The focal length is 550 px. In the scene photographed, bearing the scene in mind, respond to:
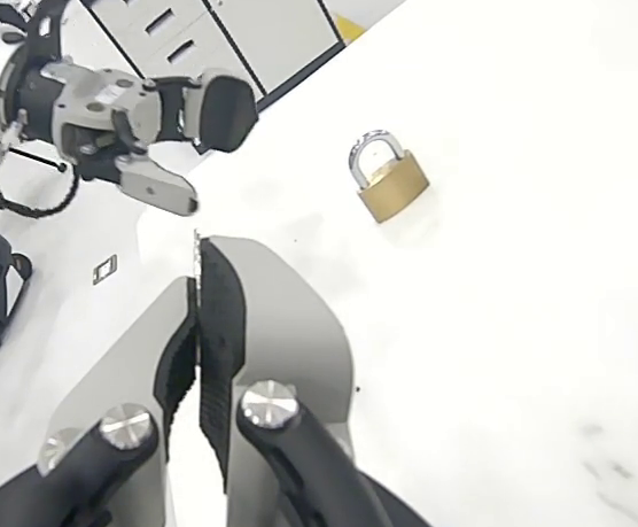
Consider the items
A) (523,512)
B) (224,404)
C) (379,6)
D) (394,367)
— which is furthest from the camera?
(379,6)

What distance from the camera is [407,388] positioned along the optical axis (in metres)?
0.31

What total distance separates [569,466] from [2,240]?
8.692ft

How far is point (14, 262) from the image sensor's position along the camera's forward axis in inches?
95.76

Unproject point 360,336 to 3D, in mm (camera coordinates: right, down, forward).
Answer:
(26, 43, 351)

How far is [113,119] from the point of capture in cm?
32.4

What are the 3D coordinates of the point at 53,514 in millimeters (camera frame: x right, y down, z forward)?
(-34, 34, 66)

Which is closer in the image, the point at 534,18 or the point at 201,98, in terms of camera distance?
the point at 201,98

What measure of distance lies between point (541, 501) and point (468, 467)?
3.2 cm

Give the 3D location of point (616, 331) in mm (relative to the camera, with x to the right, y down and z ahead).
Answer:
(131, 30, 282)

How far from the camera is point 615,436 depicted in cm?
25.1

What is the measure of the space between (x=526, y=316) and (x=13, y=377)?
2.12 m

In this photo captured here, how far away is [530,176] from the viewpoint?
37.1cm

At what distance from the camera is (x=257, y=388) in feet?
0.29

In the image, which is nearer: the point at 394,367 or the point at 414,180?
the point at 394,367

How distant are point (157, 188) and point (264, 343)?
0.26 metres

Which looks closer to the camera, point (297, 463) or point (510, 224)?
point (297, 463)

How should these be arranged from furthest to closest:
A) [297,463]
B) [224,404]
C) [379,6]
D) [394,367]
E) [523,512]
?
[379,6] → [394,367] → [523,512] → [224,404] → [297,463]

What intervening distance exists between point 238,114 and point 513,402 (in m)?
0.23

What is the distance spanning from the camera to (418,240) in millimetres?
381

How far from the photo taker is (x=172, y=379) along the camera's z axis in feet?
0.33

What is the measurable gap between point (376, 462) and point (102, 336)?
5.747 ft

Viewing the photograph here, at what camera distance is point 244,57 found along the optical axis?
2142mm
